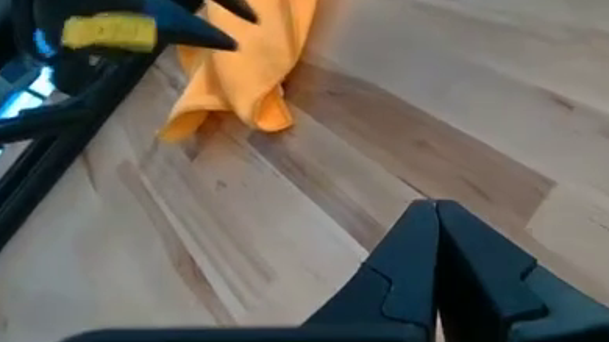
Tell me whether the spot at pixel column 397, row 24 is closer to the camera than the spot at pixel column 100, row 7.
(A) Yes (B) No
B
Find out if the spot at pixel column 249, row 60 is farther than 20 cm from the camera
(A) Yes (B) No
A
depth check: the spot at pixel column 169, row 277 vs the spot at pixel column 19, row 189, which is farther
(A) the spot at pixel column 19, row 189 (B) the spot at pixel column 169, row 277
A
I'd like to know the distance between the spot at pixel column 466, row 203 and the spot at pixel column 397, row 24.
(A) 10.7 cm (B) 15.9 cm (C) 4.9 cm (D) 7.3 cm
B
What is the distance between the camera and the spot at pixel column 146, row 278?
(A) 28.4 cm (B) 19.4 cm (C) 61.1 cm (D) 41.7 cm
D
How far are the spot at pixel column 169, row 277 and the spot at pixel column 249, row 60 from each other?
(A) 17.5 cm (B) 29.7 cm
A
